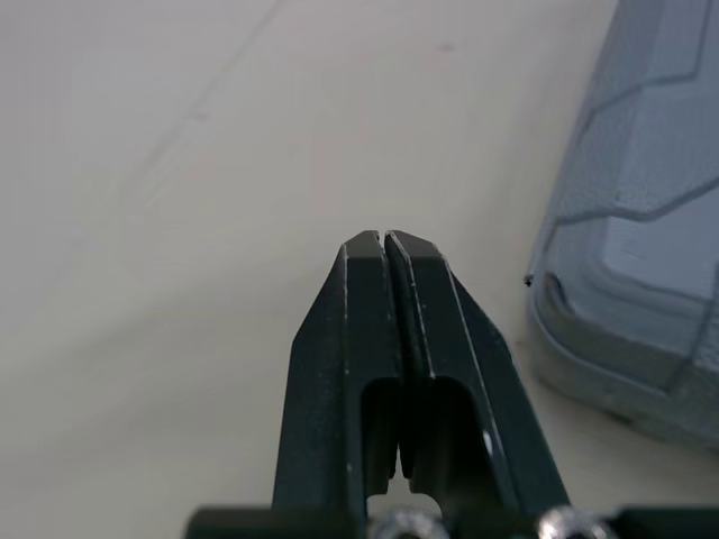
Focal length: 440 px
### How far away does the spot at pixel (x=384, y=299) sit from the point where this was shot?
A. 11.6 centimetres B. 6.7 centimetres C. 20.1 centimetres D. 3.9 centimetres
B. 6.7 centimetres

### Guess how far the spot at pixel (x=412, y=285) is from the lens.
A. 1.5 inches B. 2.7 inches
B. 2.7 inches

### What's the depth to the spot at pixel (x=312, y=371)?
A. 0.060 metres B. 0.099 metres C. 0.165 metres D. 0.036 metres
A. 0.060 metres

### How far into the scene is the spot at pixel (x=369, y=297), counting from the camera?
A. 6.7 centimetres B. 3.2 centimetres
A. 6.7 centimetres

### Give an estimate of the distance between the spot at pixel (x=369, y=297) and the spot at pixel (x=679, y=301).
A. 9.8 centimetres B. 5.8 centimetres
B. 5.8 centimetres

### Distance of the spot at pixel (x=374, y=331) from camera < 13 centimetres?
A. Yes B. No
A. Yes

